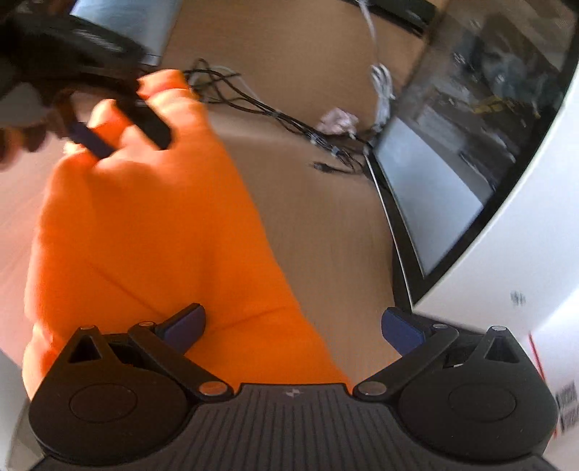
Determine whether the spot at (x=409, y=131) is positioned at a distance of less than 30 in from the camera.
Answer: yep
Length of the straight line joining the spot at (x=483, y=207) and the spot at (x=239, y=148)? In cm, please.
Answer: It comes to 31 cm.
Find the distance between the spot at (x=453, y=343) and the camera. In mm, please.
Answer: Around 73 mm.
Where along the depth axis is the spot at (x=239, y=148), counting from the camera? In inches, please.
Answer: Roughly 14 in from the viewpoint.
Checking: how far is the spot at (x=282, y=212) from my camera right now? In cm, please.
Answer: Around 28 cm.
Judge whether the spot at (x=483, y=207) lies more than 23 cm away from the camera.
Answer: nope
